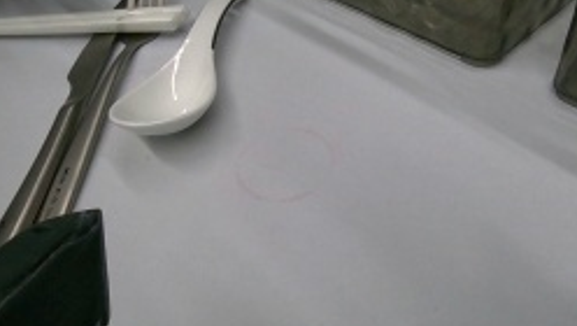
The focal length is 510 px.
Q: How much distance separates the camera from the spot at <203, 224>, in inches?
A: 7.4 in.
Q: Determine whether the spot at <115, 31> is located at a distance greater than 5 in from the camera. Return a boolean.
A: True
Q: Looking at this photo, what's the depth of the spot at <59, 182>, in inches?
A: 8.3 in.
